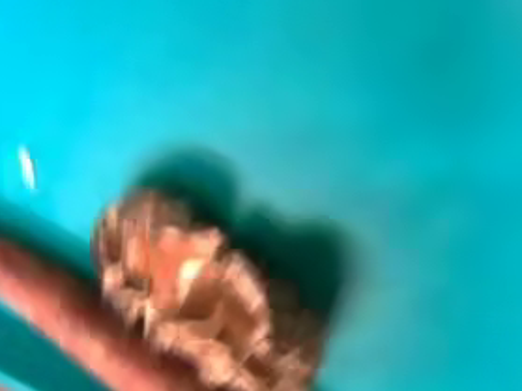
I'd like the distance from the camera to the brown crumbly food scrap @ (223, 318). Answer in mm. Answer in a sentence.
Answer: It's roughly 147 millimetres from the lens.
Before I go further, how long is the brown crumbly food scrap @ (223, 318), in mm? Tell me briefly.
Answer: 67 millimetres end to end.
